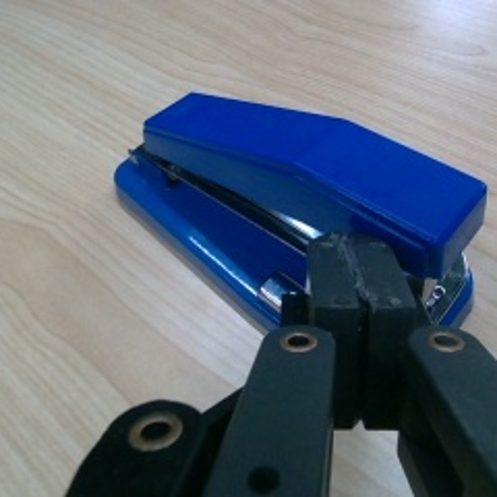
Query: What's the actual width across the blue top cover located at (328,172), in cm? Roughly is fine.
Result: 3
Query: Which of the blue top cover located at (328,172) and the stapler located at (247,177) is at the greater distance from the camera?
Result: stapler
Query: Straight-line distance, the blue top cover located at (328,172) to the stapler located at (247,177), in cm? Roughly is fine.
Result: 3
